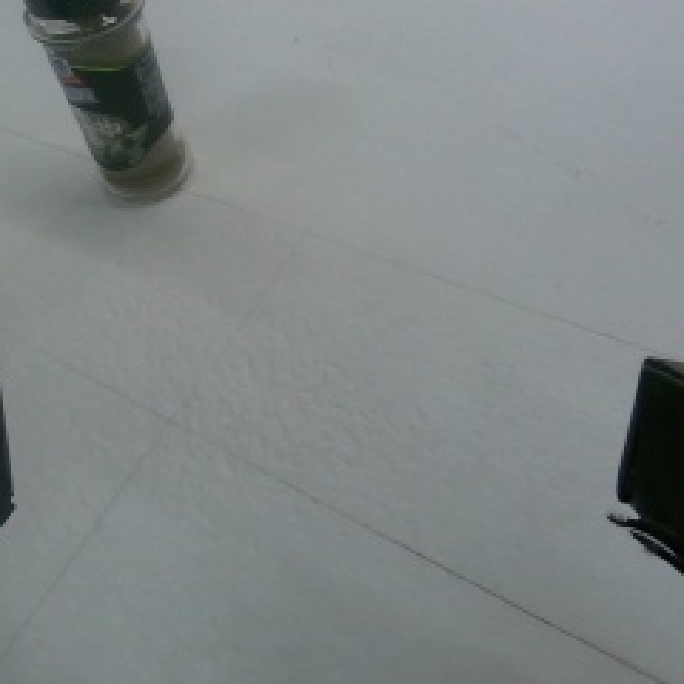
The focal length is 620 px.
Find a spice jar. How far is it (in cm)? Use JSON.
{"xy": [118, 98], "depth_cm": 22.3}
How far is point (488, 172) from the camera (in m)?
0.247
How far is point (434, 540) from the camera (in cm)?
17.3
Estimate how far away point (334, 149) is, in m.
0.268
